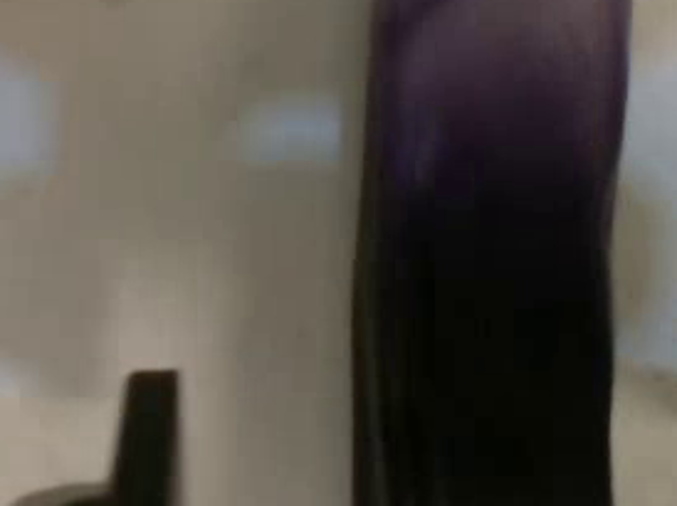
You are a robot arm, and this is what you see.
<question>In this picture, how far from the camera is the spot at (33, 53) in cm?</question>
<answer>20.1 cm</answer>
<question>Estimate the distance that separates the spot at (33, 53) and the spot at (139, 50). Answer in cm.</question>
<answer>1.5 cm</answer>
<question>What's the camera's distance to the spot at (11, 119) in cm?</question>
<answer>20.4 cm</answer>
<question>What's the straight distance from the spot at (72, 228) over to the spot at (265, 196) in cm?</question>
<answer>2.8 cm</answer>
